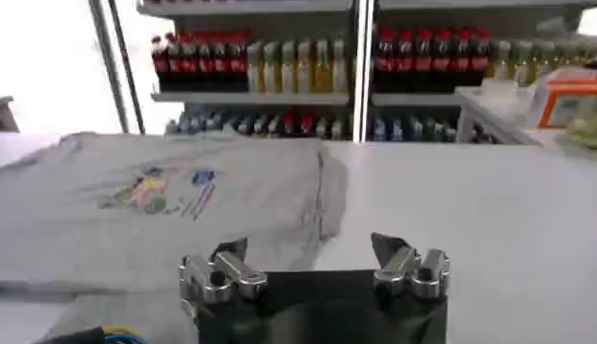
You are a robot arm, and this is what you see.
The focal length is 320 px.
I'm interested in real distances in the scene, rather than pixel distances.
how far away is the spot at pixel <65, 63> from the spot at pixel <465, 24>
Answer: 244.0 cm
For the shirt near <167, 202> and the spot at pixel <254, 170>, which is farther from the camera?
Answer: The spot at pixel <254, 170>
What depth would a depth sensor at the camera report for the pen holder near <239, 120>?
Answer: I can't tell, because I don't see any pen holder.
